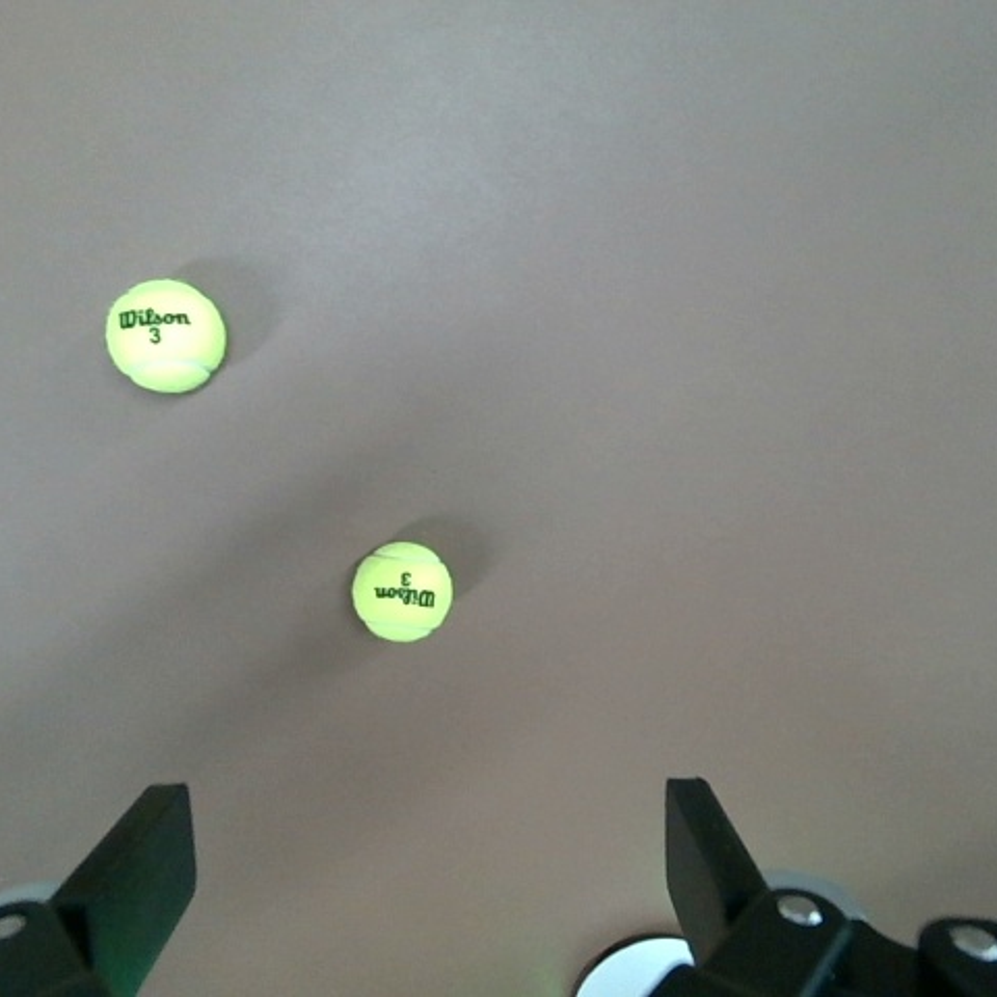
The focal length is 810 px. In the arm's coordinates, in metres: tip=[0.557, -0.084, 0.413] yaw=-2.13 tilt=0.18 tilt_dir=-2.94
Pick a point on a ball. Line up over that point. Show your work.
Ball: pixel (167, 333)
Going straight down, the gripper lands at: (387, 444)
Gap right in the picture ≈ -0.127 m
Gap up in the picture ≈ 0.081 m
Picture right, in the arm's axes = (cos(yaw), sin(yaw)) = (cos(-2.13), sin(-2.13)) = (-0.531, -0.848)
Picture up, in the arm's axes = (-sin(yaw), cos(yaw)) = (0.848, -0.531)
Move = gap right × picture right + gap up × picture up = -0.127 × (-0.531, -0.848) + 0.081 × (0.848, -0.531) = (0.136, 0.065) m
Target = tip + move = (0.557, -0.084) + (0.136, 0.065) = (0.693, -0.019) m
Distance to move = √(0.136² + 0.065²) = 0.151 m
Already lined up (within 0.02 m)? 0.151 ≥ 0.02, so no
